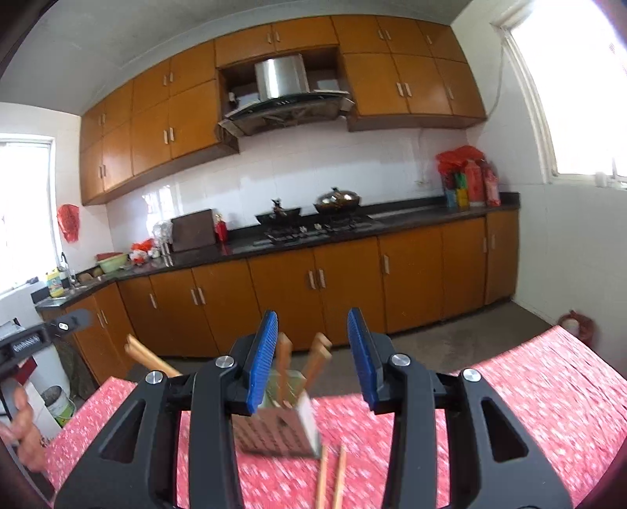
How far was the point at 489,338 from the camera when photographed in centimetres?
121.6

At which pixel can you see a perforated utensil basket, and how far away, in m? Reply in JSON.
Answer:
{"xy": [279, 426], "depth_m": 0.253}

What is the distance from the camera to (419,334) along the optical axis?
1.50 metres

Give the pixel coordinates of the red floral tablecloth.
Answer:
(509,395)

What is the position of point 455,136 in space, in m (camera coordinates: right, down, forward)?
(1.310, -1.088, 1.752)

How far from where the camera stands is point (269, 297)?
1445 mm

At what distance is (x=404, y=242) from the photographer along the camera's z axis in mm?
1373

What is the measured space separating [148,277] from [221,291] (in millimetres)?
597

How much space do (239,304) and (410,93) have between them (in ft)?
6.14

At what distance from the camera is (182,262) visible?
1457mm

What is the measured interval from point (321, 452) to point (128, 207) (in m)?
2.61

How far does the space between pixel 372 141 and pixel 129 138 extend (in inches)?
80.37

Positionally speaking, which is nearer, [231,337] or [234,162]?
[231,337]

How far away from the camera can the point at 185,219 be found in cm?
186.1

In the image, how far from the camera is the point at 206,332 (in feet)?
4.95

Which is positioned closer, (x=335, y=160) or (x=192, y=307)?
(x=192, y=307)

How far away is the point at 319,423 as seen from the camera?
344 mm

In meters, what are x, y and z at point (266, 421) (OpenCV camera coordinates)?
(-0.059, 0.211, 0.250)

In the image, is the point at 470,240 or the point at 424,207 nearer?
the point at 470,240
